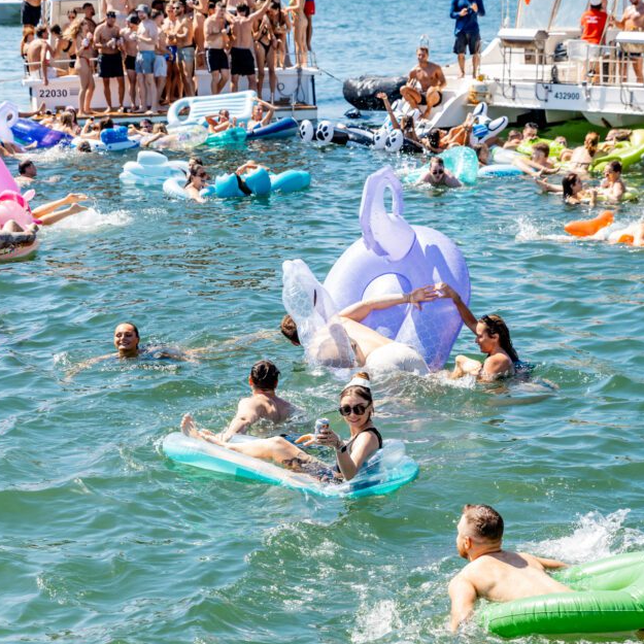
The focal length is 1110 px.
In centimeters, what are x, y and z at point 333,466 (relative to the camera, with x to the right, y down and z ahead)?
(8, 98, 749)

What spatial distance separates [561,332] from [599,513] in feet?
12.6

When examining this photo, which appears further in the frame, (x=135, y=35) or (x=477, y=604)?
(x=135, y=35)

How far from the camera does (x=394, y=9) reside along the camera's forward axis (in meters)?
66.5

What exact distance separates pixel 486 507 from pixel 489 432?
99.8 inches

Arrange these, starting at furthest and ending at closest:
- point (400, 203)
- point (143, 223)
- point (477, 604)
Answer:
point (143, 223) → point (400, 203) → point (477, 604)

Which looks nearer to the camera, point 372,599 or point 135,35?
point 372,599

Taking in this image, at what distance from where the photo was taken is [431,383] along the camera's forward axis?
29.4ft

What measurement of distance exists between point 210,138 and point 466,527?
15.9 metres

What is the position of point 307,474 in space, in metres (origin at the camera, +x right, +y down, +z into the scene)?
(-0.10, 1.01, 7.32)

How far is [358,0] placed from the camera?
75.4 meters

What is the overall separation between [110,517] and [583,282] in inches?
265

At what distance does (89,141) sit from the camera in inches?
790

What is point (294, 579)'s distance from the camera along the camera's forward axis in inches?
249

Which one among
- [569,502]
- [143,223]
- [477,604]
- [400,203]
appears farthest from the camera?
[143,223]

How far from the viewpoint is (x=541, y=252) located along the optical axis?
1336cm

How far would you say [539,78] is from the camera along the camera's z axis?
20457mm

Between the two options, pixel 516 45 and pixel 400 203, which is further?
pixel 516 45

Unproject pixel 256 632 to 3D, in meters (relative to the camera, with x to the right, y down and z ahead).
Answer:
(-0.35, 1.64, 5.86)

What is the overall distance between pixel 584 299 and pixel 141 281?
16.2 feet

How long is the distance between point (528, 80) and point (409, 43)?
24.4 meters

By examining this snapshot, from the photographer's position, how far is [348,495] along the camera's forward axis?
7.04 metres

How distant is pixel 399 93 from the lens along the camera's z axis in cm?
2471
